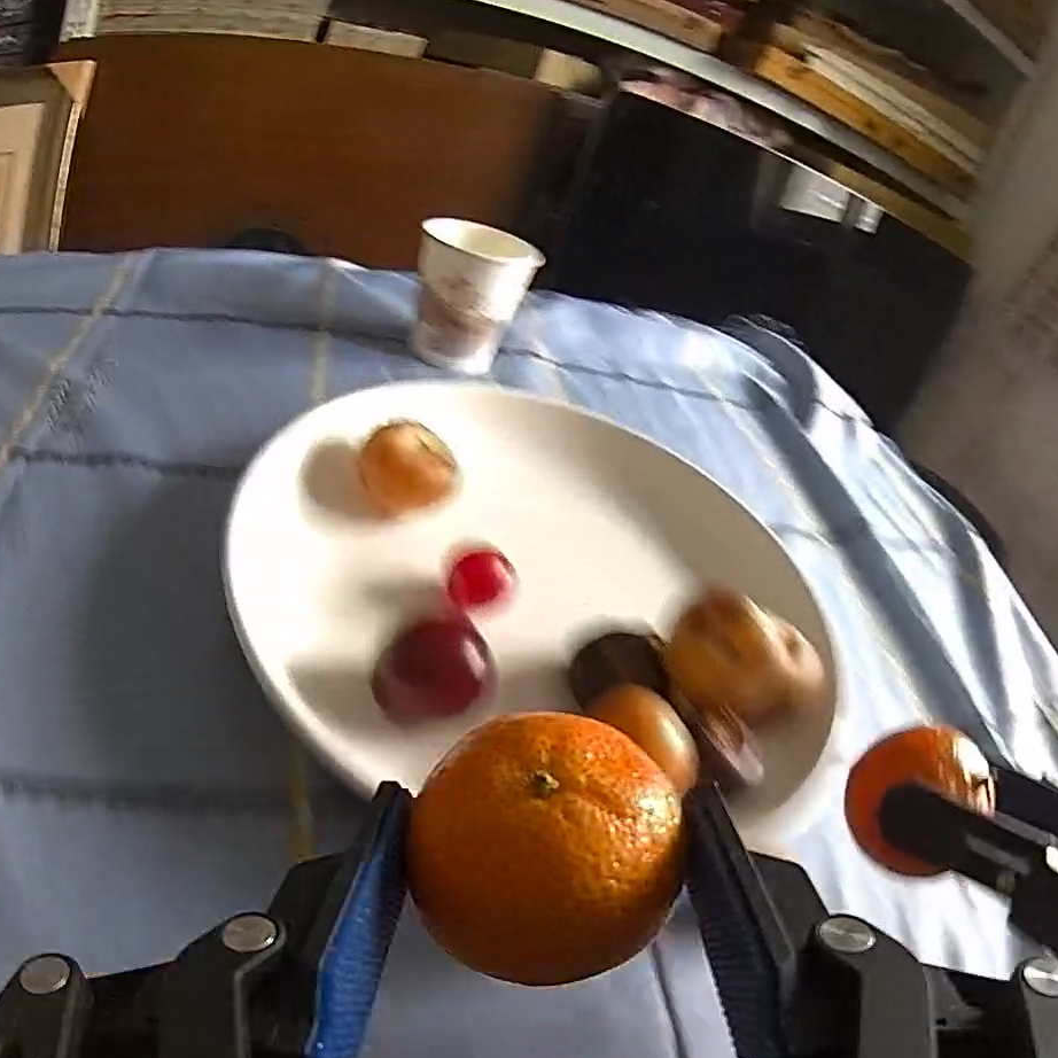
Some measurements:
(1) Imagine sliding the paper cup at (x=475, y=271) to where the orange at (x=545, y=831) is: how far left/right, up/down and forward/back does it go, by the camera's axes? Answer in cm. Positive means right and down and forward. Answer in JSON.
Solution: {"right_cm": 4.1, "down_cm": 23.8, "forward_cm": -27.8}
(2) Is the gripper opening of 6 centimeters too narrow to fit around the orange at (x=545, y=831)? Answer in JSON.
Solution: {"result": false}
